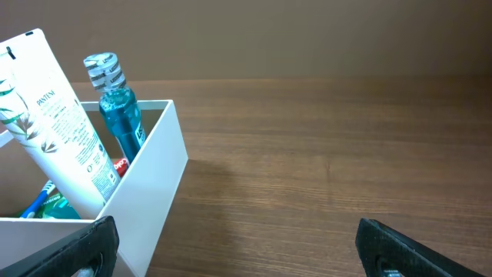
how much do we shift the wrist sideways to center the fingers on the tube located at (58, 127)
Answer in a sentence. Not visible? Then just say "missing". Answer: For the fingers to line up with the tube located at (58, 127), the hand should shift 0.144 metres left.
